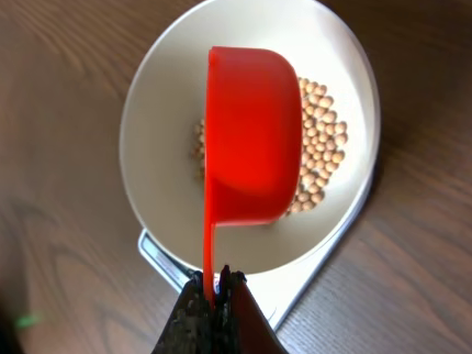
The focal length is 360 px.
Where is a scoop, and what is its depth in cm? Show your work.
Location: (254, 98)
Edges: (205, 176), (298, 177)
Size in the image = √((298 − 205)² + (177 − 176)²) = 93 px
Real size ≈ 2.5 cm
Distance from the camera = focal length × real size ÷ size in the image = 360 × 2.5 ÷ 93 = 9.7 cm
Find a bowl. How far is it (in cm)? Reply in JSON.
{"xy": [270, 18], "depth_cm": 21.5}
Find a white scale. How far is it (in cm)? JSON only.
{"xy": [278, 286], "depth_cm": 26.8}
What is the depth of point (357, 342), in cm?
25.7
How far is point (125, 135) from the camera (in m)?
0.25
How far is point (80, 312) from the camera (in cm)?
42.3
